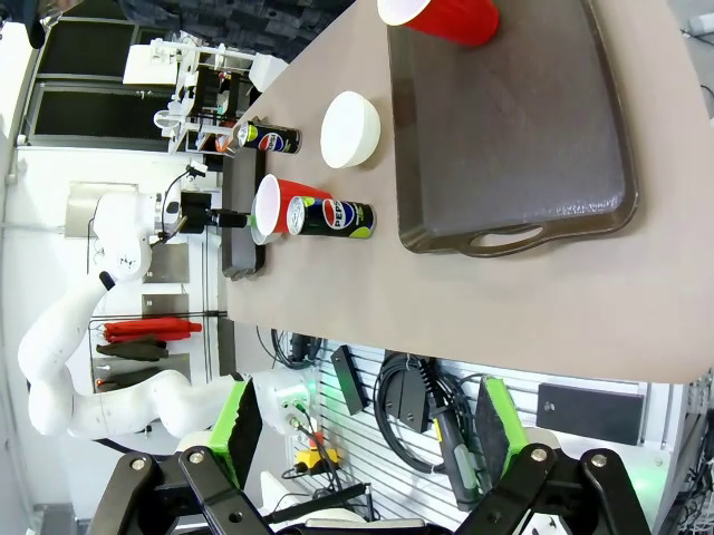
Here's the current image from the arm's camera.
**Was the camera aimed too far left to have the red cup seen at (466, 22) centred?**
Yes.

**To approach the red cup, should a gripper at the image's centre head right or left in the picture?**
Right.

